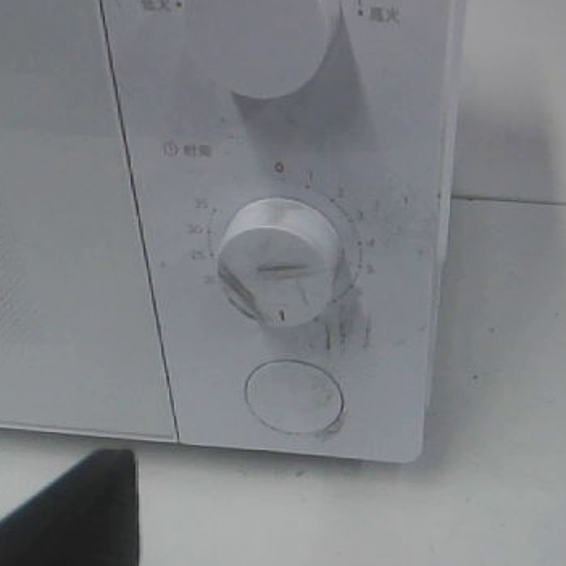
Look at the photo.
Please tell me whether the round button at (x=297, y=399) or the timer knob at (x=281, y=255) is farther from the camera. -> The round button
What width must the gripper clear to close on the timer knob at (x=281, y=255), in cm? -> 3.6 centimeters
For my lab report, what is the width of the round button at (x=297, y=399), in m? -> 0.035 meters
